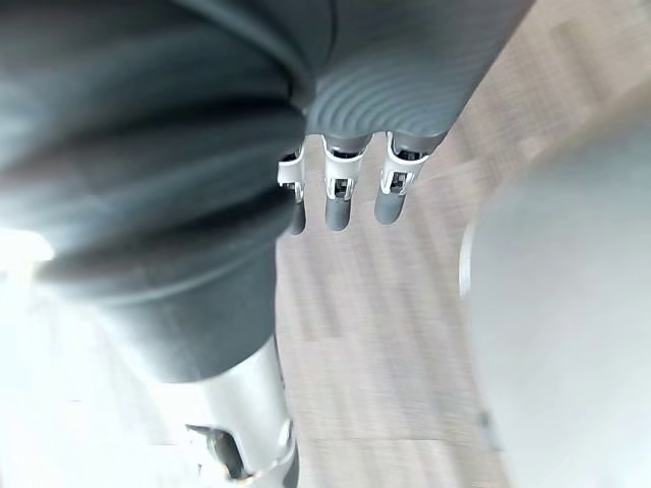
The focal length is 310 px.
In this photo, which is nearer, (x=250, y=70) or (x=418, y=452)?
(x=250, y=70)

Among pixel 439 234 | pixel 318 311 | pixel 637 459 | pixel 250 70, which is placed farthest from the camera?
pixel 318 311

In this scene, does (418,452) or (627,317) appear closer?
(627,317)

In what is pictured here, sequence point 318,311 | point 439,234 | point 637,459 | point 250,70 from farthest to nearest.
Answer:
point 318,311, point 439,234, point 637,459, point 250,70

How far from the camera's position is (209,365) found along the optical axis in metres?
0.07

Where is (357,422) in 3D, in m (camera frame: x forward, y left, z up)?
(0.633, -0.080, -0.340)

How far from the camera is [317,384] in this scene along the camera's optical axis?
0.68m

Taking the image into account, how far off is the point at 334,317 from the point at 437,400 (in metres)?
0.25

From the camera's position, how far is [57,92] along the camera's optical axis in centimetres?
3.9

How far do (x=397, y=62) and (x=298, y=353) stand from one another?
70.1 cm

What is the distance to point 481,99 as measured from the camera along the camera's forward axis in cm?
53.5

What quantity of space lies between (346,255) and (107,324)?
1.983ft

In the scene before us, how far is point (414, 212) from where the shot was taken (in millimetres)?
587

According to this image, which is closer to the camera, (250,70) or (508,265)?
(250,70)

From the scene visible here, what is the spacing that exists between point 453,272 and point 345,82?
0.54 meters

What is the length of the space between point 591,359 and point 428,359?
0.49 m

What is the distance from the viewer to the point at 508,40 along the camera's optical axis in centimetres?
7.4

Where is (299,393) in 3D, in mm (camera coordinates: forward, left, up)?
(706, 44, -314)

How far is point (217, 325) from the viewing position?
0.208ft

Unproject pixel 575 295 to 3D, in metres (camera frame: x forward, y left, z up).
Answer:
(0.112, -0.094, -0.014)

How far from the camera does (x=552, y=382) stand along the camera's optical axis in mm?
120

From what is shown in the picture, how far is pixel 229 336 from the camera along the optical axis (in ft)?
0.21

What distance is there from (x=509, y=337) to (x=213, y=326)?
0.12m
